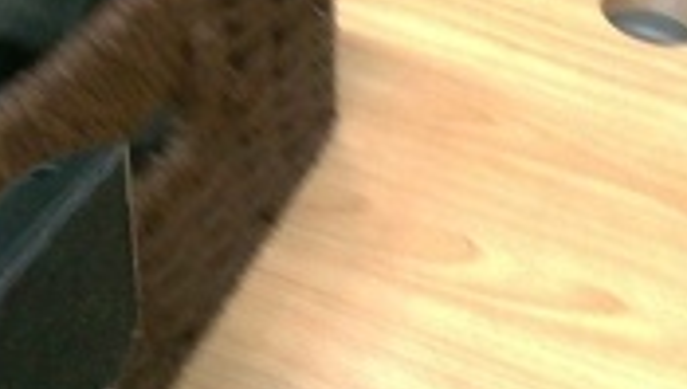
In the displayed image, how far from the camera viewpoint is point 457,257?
28.4cm

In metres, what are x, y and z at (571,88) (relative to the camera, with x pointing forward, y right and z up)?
(0.342, 0.092, 0.043)

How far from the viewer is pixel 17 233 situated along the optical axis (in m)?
0.077

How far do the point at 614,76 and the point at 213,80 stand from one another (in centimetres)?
19.8

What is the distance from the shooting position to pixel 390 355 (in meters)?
0.259

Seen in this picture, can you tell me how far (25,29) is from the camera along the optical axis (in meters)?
0.247

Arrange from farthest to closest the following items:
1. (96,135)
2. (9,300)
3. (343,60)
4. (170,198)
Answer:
(343,60) > (170,198) > (96,135) > (9,300)

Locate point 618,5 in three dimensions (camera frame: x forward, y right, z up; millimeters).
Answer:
(381, 125, 85)

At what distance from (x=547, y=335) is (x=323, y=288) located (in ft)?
0.234

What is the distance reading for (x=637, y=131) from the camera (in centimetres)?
32.5

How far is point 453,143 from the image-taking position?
0.320 metres

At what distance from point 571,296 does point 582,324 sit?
10 mm

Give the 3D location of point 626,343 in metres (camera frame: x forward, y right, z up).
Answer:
(0.262, 0.087, -0.046)

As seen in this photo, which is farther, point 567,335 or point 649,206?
point 649,206

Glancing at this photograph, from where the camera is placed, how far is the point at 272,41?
23.8 centimetres

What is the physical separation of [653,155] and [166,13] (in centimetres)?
20.6

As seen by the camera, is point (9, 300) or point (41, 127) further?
point (41, 127)

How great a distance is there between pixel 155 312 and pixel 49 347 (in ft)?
0.489

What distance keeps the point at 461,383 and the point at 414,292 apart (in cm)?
3.4

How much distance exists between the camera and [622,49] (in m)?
0.359

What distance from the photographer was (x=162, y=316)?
9.05 inches

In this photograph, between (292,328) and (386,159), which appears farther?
(386,159)

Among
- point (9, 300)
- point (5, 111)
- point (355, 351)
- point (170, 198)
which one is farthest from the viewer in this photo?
point (355, 351)
